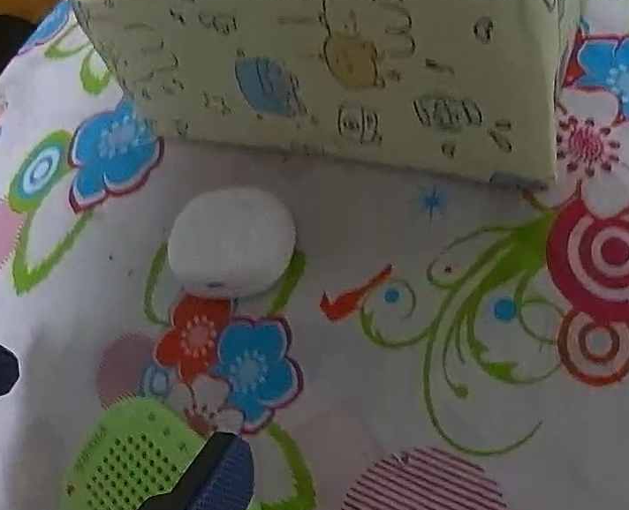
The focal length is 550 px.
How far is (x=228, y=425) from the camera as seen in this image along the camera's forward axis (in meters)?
0.20

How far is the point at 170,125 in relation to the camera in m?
0.26

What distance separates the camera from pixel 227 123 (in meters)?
0.24

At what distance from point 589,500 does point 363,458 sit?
0.08m

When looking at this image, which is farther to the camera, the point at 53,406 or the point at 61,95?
the point at 61,95

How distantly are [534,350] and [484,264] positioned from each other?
3.9 centimetres

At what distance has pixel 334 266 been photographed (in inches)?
8.44

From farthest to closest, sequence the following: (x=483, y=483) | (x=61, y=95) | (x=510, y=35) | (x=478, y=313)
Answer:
1. (x=61, y=95)
2. (x=478, y=313)
3. (x=483, y=483)
4. (x=510, y=35)

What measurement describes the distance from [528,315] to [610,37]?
0.17 metres

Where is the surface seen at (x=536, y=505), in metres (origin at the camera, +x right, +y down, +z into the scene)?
(0.069, 0.081, 0.151)

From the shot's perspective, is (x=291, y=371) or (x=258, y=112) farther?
(x=258, y=112)

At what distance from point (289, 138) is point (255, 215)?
0.04 m

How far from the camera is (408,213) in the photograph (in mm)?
217

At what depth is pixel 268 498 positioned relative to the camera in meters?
0.18

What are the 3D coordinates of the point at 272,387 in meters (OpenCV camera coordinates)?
(-0.017, 0.049, 0.199)

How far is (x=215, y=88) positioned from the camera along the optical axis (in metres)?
0.22

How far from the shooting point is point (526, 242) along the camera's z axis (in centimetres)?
19.6

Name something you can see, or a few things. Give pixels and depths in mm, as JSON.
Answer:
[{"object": "box", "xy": [358, 62], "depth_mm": 172}, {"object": "white case", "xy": [231, 241], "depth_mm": 211}, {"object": "green case", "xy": [128, 475], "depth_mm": 191}]
